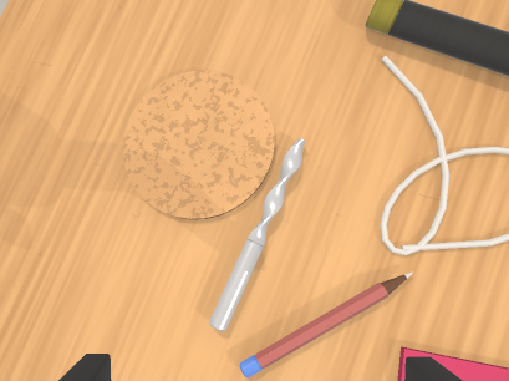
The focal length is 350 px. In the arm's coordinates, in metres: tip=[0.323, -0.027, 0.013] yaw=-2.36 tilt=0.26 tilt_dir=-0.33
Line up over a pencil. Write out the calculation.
Pencil: pixel (320, 325)
Going straight down, the gripper lands at: (260, 340)
Gap right in the picture: about 0.030 m
Gap up in the picture: about 0.011 m
Picture right, in the arm's axes = (cos(yaw), sin(yaw)) = (cos(-2.36), sin(-2.36)) = (-0.710, -0.704)
Picture up, in the arm's axes = (-sin(yaw), cos(yaw)) = (0.704, -0.710)
Move = gap right * picture right + gap up * picture up = 0.030 * (-0.710, -0.704) + 0.011 * (0.704, -0.710) = (-0.014, -0.029) m
Goal = tip + move = (0.323, -0.027) + (-0.014, -0.029) = (0.309, -0.056) m
Length of the move = sqrt((-0.014)^2 + (-0.029)^2) = 0.032 m
Lined up already (within 0.02 m)? 0.032 >= 0.02, so no
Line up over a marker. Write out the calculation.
Marker: pixel (492, 47)
Going straight down, the gripper lands at: (260, 340)
Gap right in the picture: about 0.120 m
Gap up in the picture: about 0.152 m
Picture right, in the arm's axes = (cos(yaw), sin(yaw)) = (cos(-2.36), sin(-2.36)) = (-0.710, -0.704)
Picture up, in the arm's axes = (-sin(yaw), cos(yaw)) = (0.704, -0.710)
Move = gap right * picture right + gap up * picture up = 0.120 * (-0.710, -0.704) + 0.152 * (0.704, -0.710) = (0.022, -0.192) m
Goal = tip + move = (0.323, -0.027) + (0.022, -0.192) = (0.345, -0.219) m
Length of the move = sqrt(0.022^2 + (-0.192)^2) = 0.193 m
Lined up already (within 0.02 m)? 0.193 >= 0.02, so no
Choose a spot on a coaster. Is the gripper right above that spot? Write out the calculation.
Coaster: pixel (198, 145)
Going straight down, the gripper lands at: (260, 340)
Gap right in the picture: about -0.035 m
Gap up in the picture: about 0.111 m
Picture right, in the arm's axes = (cos(yaw), sin(yaw)) = (cos(-2.36), sin(-2.36)) = (-0.710, -0.704)
Picture up, in the arm's axes = (-sin(yaw), cos(yaw)) = (0.704, -0.710)
Move = gap right * picture right + gap up * picture up = -0.035 * (-0.710, -0.704) + 0.111 * (0.704, -0.710) = (0.103, -0.054) m
Goal = tip + move = (0.323, -0.027) + (0.103, -0.054) = (0.426, -0.081) m
Length of the move = sqrt(0.103^2 + (-0.054)^2) = 0.116 m
Lined up (within 0.02 m)? 0.116 >= 0.02, so no
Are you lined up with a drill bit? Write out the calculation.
Drill bit: pixel (255, 242)
Going straight down, the gripper lands at: (260, 340)
Gap right in the picture: about -0.002 m
Gap up in the picture: about 0.053 m
Picture right, in the arm's axes = (cos(yaw), sin(yaw)) = (cos(-2.36), sin(-2.36)) = (-0.710, -0.704)
Picture up, in the arm's axes = (-sin(yaw), cos(yaw)) = (0.704, -0.710)
Move = gap right * picture right + gap up * picture up = -0.002 * (-0.710, -0.704) + 0.053 * (0.704, -0.710) = (0.039, -0.036) m
Goal = tip + move = (0.323, -0.027) + (0.039, -0.036) = (0.362, -0.063) m
Length of the move = sqrt(0.039^2 + (-0.036)^2) = 0.053 m
Lined up (within 0.02 m)? 0.053 >= 0.02, so no
